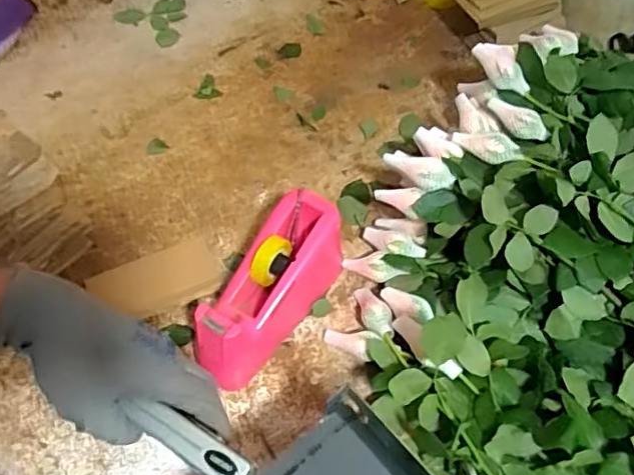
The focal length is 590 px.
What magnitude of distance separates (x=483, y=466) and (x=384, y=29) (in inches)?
27.01

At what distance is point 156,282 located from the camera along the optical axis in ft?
2.235

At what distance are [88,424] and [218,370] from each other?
0.207 m

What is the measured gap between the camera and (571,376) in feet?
1.878

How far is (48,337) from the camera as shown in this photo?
1.281 feet

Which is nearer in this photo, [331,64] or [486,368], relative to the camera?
[486,368]

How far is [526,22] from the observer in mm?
859

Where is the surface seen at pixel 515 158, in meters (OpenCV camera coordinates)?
(0.220, -0.088, 0.639)

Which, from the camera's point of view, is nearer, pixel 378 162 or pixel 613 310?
pixel 613 310

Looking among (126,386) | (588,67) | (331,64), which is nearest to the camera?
(126,386)

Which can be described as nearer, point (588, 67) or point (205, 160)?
point (588, 67)

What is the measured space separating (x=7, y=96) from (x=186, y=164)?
0.276 metres

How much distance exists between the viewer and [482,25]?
83.0 cm

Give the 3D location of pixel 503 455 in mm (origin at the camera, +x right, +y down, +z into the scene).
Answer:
(171, 199, 534)

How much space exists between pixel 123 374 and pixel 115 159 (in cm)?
44.0

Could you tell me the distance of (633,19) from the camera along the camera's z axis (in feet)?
2.775

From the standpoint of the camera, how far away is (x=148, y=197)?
29.31 inches

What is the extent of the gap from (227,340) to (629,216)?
0.430m

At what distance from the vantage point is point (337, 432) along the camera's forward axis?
1.457 feet

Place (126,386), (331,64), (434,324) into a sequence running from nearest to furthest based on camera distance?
(126,386), (434,324), (331,64)

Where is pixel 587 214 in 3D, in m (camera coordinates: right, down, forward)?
(0.283, -0.024, 0.600)

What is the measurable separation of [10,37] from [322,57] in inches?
17.39

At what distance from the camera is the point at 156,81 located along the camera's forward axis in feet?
2.809
